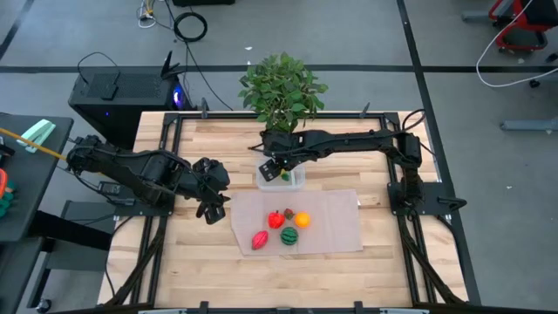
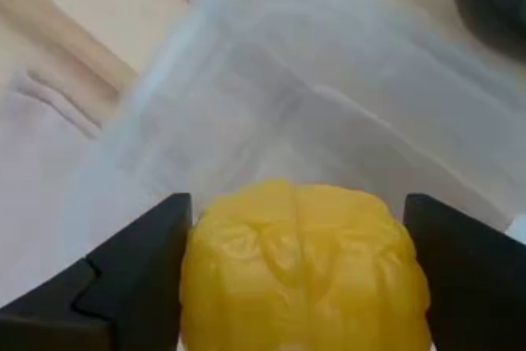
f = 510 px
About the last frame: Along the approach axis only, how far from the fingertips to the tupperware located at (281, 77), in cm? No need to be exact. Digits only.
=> 13
